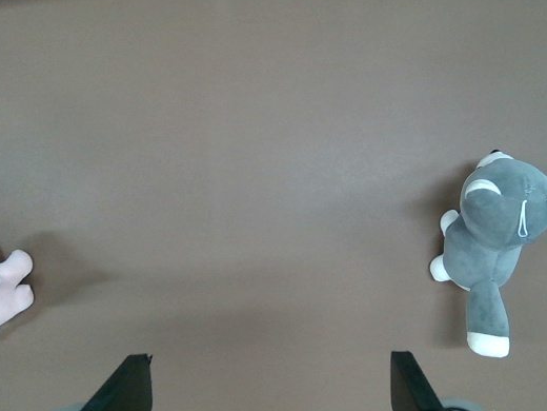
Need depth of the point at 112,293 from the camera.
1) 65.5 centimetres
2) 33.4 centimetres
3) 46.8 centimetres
1)
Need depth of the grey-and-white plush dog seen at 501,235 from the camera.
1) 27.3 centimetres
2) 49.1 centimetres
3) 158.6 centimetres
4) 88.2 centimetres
2)
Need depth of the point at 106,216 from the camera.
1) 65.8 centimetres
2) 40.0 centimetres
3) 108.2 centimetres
1)
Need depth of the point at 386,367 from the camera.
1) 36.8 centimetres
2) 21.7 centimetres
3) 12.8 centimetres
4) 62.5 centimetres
4)
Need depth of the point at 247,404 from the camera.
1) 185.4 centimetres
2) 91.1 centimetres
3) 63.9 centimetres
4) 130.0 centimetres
3)
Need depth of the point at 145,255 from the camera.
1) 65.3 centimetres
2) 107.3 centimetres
1)
